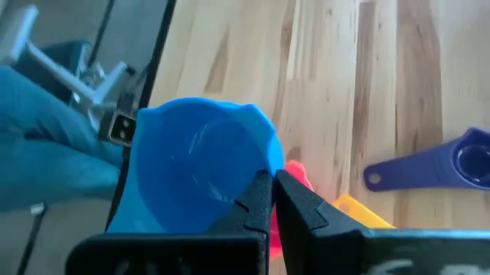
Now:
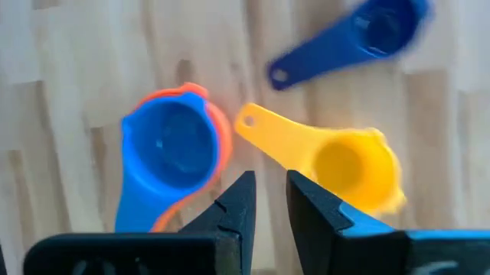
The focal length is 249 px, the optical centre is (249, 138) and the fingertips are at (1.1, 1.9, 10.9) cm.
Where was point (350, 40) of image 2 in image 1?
[447, 165]
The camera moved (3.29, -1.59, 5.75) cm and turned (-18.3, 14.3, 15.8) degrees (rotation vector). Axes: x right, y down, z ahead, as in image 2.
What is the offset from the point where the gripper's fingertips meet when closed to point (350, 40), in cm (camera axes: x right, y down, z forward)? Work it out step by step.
In image 1: (447, 165)
Lens distortion: small
Without the rotation = (447, 165) rotated by (18.3, -14.3, -15.8) degrees = (357, 45)
Disparity in x = 357 - 350 = 7 px, too small to triangulate
Estimated depth ≈ 19.9 cm
Right of the camera = (x - centre x) × depth / focal length = (350 - 249) × 19.9 / 249 = 8.1 cm
Down from the camera = (y - centre y) × depth / focal length = (40 - 138) × 19.9 / 249 = -7.8 cm
Offset = (right, down, depth) - fingertips = (8.1, -7.8, 19.9) - (1.1, 1.9, 10.9) = (7.0, -9.7, 9.0) cm
If I closed now, would that point be between the fingertips? no
